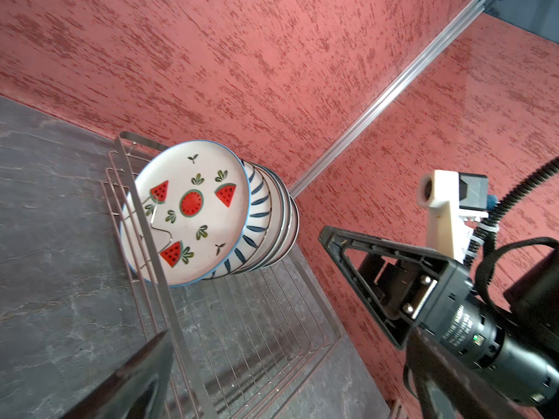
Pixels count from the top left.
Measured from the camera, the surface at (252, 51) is 525 millimetres away.
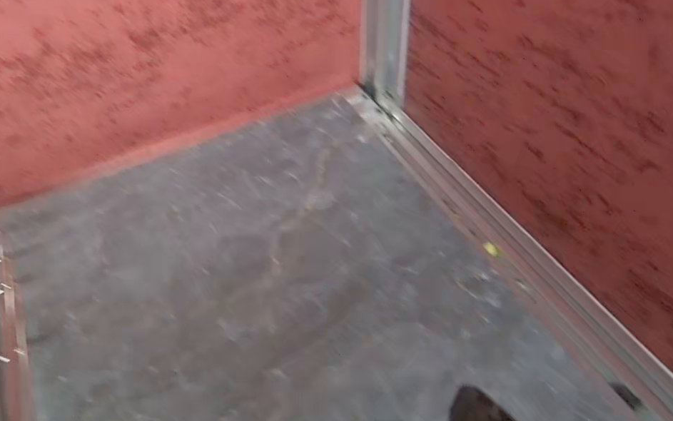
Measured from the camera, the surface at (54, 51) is 381 millimetres away.
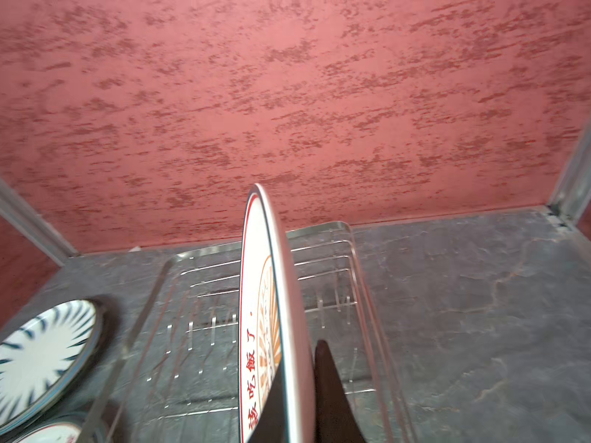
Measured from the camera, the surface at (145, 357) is 429 millimetres away.
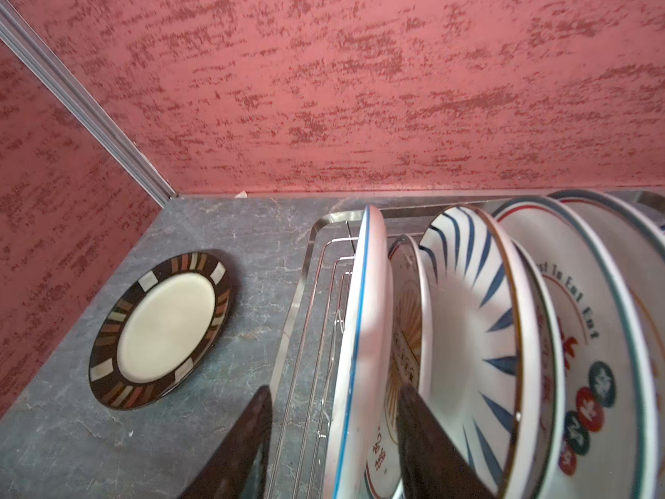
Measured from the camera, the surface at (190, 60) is 404 millimetres away.
